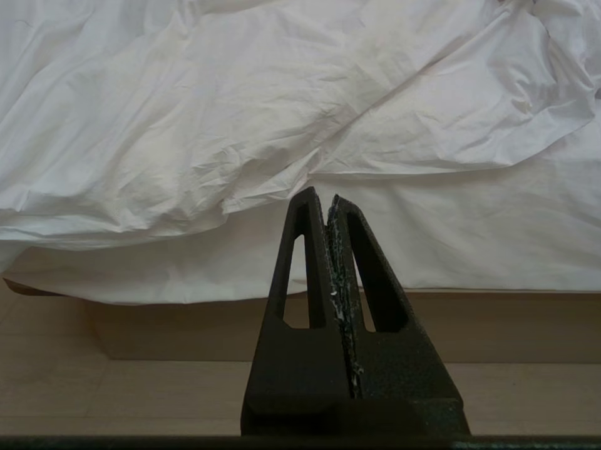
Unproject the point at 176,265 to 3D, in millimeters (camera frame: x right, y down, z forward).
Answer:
(-189, 63, 613)

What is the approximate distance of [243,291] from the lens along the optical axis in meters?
0.61

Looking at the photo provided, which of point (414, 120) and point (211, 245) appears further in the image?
point (211, 245)

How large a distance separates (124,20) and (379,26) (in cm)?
38.5

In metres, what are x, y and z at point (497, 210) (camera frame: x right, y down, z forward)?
(0.269, -0.019, 0.555)

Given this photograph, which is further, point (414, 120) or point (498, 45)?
point (498, 45)

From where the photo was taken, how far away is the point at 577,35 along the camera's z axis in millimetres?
471

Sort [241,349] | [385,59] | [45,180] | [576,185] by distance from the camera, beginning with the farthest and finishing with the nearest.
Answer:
1. [241,349]
2. [576,185]
3. [385,59]
4. [45,180]

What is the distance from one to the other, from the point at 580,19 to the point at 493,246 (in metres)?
0.30

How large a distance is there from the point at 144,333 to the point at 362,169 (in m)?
0.57

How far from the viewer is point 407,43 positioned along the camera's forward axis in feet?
1.67

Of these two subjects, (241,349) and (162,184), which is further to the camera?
(241,349)

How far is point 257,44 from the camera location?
0.50 meters

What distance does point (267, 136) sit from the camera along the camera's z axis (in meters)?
0.46

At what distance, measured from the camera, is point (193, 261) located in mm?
611

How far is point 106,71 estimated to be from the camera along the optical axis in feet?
1.58

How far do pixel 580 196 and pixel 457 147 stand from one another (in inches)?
7.63

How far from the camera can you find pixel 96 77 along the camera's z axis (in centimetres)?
48.0

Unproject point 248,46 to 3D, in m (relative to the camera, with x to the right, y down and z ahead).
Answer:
(-0.065, -0.219, 0.497)

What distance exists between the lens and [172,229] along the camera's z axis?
492mm

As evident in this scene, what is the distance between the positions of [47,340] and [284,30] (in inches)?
33.55

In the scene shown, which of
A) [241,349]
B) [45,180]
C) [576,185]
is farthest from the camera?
[241,349]

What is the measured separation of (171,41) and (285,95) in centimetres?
18.3
